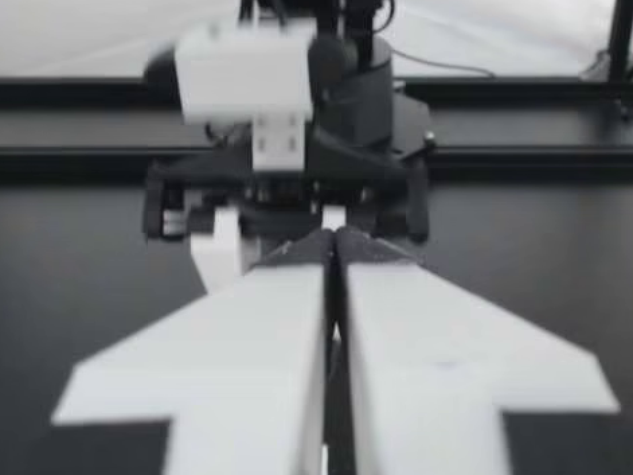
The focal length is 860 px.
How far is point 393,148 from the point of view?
0.754 meters

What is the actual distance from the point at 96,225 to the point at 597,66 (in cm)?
54.6

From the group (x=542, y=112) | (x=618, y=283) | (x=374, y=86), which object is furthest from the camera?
(x=542, y=112)

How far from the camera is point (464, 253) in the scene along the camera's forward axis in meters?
0.657

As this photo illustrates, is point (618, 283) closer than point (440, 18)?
Yes

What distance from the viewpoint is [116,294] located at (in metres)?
0.623

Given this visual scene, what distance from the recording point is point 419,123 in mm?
798

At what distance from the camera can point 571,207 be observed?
2.331 ft

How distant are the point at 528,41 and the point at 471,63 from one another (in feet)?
0.237

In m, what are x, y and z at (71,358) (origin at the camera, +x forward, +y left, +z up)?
(0.564, 0.158, -0.078)

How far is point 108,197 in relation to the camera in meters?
0.741

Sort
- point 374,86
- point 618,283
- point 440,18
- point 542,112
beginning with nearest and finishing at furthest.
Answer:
point 618,283
point 374,86
point 542,112
point 440,18

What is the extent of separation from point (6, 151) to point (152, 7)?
1.044 feet

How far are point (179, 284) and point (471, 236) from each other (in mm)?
229

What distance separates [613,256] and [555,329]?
0.354ft

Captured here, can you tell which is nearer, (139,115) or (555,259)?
(555,259)

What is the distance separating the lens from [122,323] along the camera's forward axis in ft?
1.949

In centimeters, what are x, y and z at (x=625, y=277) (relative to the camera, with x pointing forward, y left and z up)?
(62.5, -22.7, -3.0)

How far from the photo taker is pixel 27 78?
0.931 m

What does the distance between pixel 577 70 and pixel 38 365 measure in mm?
698

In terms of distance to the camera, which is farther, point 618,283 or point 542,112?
point 542,112

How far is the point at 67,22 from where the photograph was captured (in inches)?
39.66

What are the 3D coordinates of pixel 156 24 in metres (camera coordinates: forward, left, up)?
(1.023, 0.191, 0.254)
